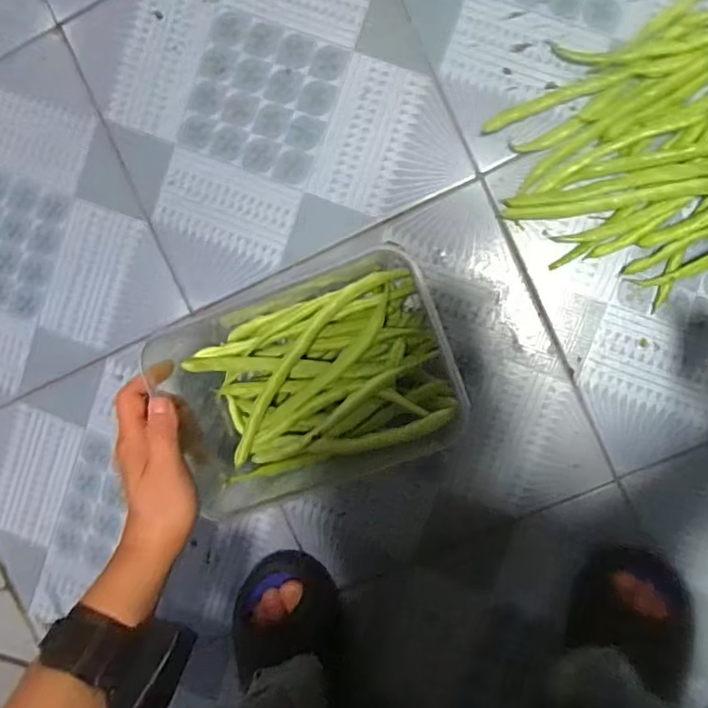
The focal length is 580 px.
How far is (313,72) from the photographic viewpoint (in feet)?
1.715

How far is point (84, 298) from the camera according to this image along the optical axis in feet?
1.994

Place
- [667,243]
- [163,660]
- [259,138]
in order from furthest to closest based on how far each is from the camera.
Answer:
[259,138] → [667,243] → [163,660]

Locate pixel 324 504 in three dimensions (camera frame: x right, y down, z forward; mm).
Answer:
(-23, 142, 573)

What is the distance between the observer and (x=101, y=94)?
57.3 centimetres

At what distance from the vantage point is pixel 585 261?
497mm

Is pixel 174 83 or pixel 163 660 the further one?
pixel 174 83

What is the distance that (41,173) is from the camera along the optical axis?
0.596 metres

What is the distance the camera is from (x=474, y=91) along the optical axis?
0.500 m

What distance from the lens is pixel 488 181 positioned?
50.7 cm

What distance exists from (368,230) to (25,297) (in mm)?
357

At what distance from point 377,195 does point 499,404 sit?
22.3 cm

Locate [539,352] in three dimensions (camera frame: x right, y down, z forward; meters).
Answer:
(0.173, -0.003, 0.519)

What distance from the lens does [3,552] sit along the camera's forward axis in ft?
2.161

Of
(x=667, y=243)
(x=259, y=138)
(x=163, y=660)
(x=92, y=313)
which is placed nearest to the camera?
(x=163, y=660)

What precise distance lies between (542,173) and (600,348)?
0.542ft

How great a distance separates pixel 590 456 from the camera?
52.2cm

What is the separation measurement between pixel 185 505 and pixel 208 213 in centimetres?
27.2

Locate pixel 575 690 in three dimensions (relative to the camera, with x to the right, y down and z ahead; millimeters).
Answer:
(166, 246, 424)

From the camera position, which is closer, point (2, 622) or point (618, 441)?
point (618, 441)

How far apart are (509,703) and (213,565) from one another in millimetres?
314

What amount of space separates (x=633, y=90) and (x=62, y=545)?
2.315ft
